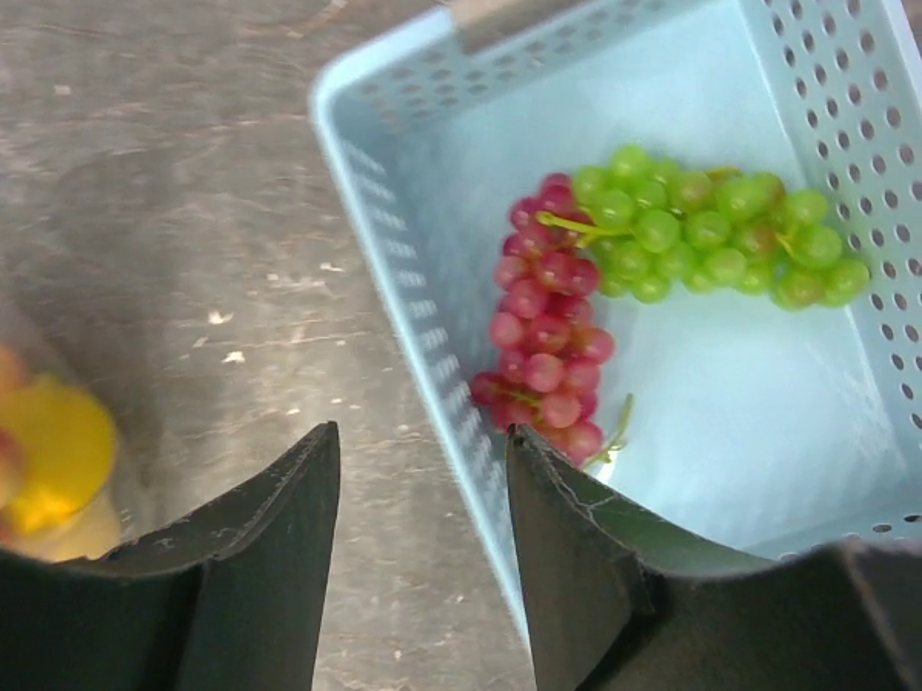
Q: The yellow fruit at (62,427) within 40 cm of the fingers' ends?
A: yes
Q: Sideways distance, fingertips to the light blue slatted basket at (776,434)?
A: 17.9 cm to the right
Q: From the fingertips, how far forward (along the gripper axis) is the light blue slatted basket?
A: roughly 8.2 cm
